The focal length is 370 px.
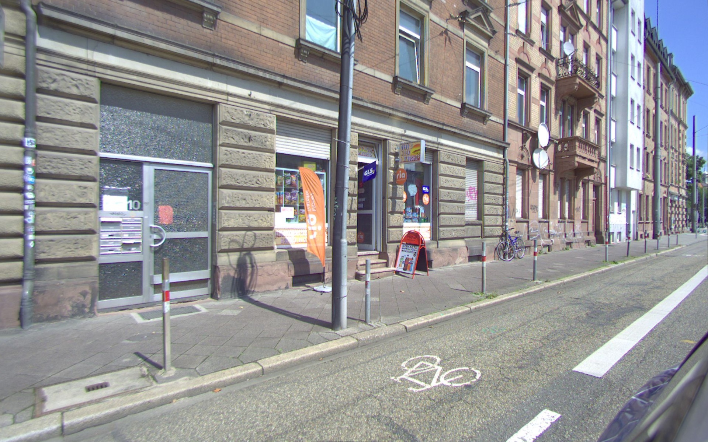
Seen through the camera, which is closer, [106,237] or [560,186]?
[106,237]

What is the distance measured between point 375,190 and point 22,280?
7011 millimetres

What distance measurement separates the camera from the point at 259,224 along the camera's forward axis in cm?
684

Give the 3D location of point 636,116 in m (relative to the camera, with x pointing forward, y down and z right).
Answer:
(23.32, -6.15, 18.31)

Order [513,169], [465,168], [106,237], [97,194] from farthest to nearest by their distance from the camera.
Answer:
[513,169], [465,168], [106,237], [97,194]

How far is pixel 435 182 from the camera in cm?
1068

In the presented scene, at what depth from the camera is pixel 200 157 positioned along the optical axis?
6.39 m

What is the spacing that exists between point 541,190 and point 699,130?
40368 mm

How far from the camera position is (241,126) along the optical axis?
669cm

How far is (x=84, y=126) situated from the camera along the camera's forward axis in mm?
5143

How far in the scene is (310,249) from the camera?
23.4 ft

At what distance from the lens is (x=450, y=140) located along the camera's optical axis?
11.0 meters

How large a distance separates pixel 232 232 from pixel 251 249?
0.51 meters

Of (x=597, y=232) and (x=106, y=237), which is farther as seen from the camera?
(x=597, y=232)

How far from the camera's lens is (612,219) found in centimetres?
2175

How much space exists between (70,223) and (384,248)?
21.0 ft

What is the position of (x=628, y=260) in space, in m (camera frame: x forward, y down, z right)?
(13.12, 1.51, 10.02)

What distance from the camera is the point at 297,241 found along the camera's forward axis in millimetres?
7786

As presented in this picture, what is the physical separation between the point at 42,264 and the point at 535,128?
15.7 m

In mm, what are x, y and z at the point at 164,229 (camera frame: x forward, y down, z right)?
(5907, 202, -2984)

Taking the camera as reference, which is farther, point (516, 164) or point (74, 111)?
point (516, 164)

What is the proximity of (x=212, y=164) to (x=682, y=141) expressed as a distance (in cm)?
4973

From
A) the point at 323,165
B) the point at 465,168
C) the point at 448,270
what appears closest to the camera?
the point at 323,165
